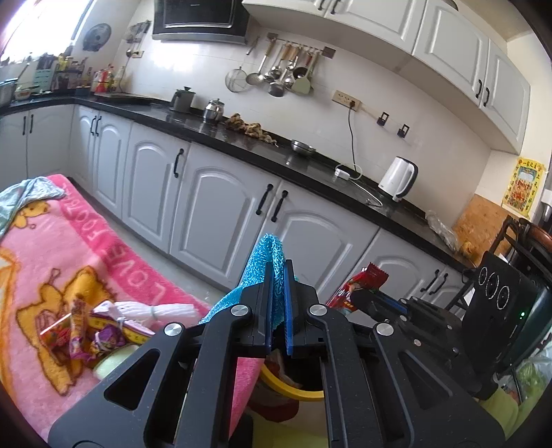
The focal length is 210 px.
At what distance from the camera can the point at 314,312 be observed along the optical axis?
7.6 cm

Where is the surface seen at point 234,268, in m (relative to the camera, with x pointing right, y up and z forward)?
(-0.184, -0.223, 0.925)

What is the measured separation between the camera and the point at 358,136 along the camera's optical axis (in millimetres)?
1103

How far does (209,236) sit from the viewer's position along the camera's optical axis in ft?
2.936

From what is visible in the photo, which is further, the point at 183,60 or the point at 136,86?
the point at 136,86

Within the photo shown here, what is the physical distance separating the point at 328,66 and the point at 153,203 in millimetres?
1227

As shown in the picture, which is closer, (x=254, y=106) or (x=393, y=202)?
(x=393, y=202)

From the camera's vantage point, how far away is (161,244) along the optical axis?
99.7 cm

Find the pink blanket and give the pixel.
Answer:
[45,276]

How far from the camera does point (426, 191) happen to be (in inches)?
43.27

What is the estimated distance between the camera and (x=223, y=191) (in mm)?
799

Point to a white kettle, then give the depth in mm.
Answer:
(398, 177), 951 mm

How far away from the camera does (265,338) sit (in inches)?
2.61

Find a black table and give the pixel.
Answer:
[242, 141]

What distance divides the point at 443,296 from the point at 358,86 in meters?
1.212

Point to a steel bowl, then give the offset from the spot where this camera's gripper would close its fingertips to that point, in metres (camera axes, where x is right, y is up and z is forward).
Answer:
(303, 147), offset (0.141, 0.406, 0.925)

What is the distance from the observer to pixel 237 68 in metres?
1.096

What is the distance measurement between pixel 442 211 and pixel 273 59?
4.833 ft

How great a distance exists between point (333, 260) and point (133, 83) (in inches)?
81.36

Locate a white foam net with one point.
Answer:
[166,312]

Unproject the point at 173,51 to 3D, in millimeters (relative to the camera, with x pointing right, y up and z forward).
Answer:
(-792, 1300, 1114)
